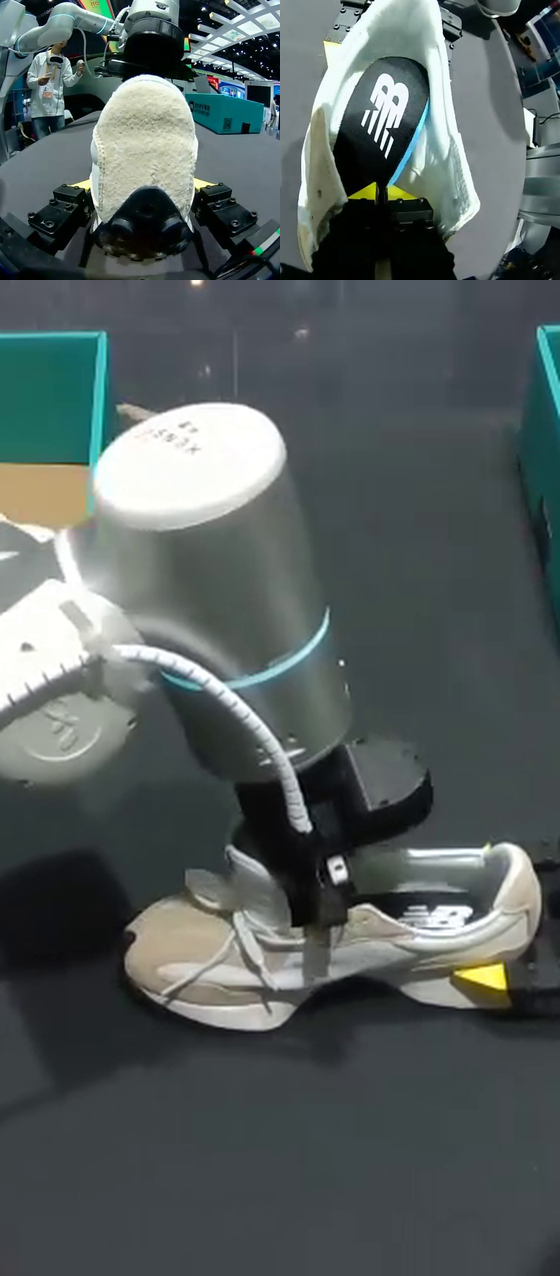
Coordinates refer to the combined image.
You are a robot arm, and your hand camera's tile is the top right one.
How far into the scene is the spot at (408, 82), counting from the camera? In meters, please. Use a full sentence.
Measured from the camera, the spot at (408, 82) is 0.104 metres away.
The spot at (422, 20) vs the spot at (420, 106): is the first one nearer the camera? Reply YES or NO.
YES
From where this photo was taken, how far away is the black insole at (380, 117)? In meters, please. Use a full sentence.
In this image, the depth of the black insole at (380, 117) is roughly 0.103 metres.
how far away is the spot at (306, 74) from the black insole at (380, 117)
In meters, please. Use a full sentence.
The black insole at (380, 117) and the spot at (306, 74) sit about 0.119 metres from each other.
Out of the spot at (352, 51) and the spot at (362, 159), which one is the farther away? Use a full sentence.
Measured from the camera, the farther of the spot at (352, 51) and the spot at (362, 159) is the spot at (362, 159).
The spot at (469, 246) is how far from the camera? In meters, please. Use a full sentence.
Measured from the camera, the spot at (469, 246) is 0.201 metres away.
